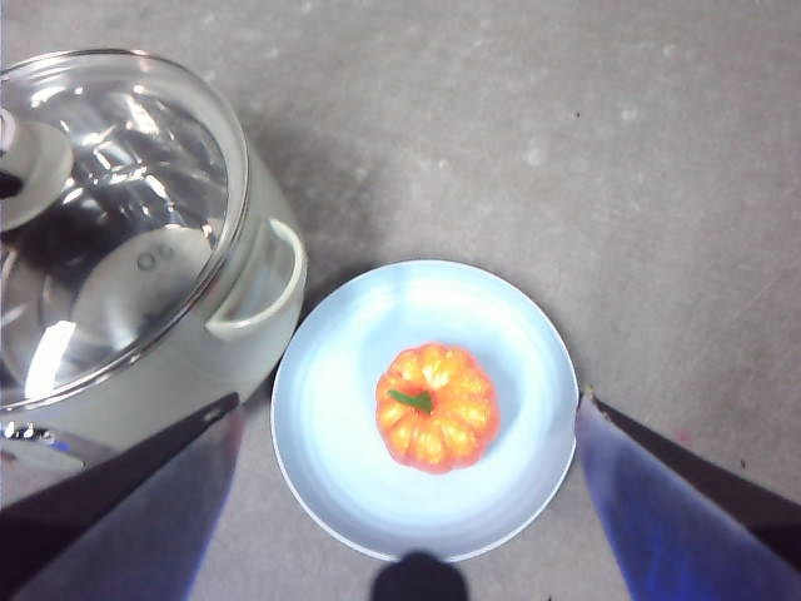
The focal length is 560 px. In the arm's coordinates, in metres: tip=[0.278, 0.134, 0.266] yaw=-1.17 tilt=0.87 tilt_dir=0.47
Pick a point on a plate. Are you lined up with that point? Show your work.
Plate: at (388, 507)
Where the gripper would land, going straight down: (434, 529)
Gap right in the image ~ -0.029 m
Gap up in the image ~ 0.013 m
Image right, in the arm's axes = (cos(yaw), sin(yaw)) = (cos(-1.17), sin(-1.17)) = (0.390, -0.921)
Image up, in the arm's axes = (-sin(yaw), cos(yaw)) = (0.921, 0.390)
Move = gap right * image right + gap up * image up = -0.029 * (0.390, -0.921) + 0.013 * (0.921, 0.390) = (0.001, 0.032) m
Target = tip + move = (0.278, 0.134) + (0.001, 0.032) = (0.279, 0.166) m
Distance to move = sqrt(0.001**2 + 0.032**2) = 0.032 m
Lined up (within 0.02 m)? 0.032 >= 0.02, so no
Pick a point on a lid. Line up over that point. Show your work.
Lid: at (120, 213)
Where the gripper would land, going straight down: (434, 529)
Gap right in the image ~ -0.238 m
Gap up in the image ~ 0.221 m
Image right, in the arm's axes = (cos(yaw), sin(yaw)) = (cos(-1.17), sin(-1.17)) = (0.390, -0.921)
Image up, in the arm's axes = (-sin(yaw), cos(yaw)) = (0.921, 0.390)
Move = gap right * image right + gap up * image up = -0.238 * (0.390, -0.921) + 0.221 * (0.921, 0.390) = (0.111, 0.305) m
Target = tip + move = (0.278, 0.134) + (0.111, 0.305) = (0.389, 0.439) m
Distance to move = sqrt(0.111**2 + 0.305**2) = 0.325 m
Lined up already (within 0.02 m)? 0.325 >= 0.02, so no
